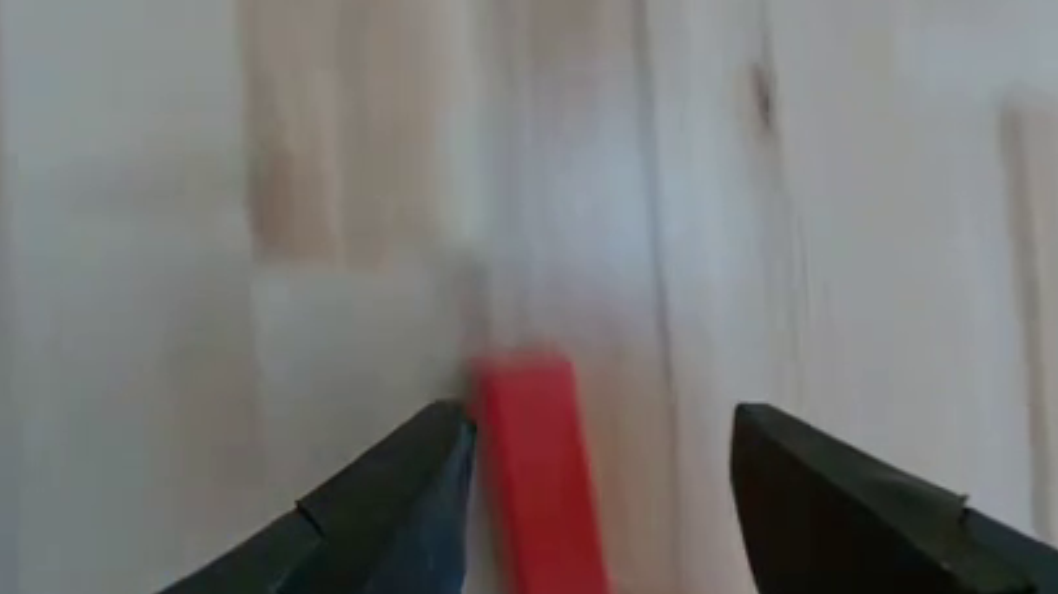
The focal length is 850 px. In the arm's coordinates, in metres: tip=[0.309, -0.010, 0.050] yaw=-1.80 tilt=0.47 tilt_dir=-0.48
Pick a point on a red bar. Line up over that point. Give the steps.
Red bar: pixel (545, 537)
Spot straight below the gripper: (572, 428)
Gap right in the picture ≈ -0.004 m
Gap up in the picture ≈ -0.017 m
Picture right, in the arm's axes = (cos(yaw), sin(yaw)) = (cos(-1.80), sin(-1.80)) = (-0.227, -0.974)
Picture up, in the arm's axes = (-sin(yaw), cos(yaw)) = (0.974, -0.227)
Move = gap right × picture right + gap up × picture up = -0.004 × (-0.227, -0.974) + (-0.017) × (0.974, -0.227) = (-0.016, 0.008) m
New position = tip + move = (0.309, -0.010) + (-0.016, 0.008) = (0.293, -0.002) m
Length of the move = √((-0.016)² + 0.008²) = 0.018 m
Already lined up (within 0.02 m)? 0.018 < 0.02, so yes
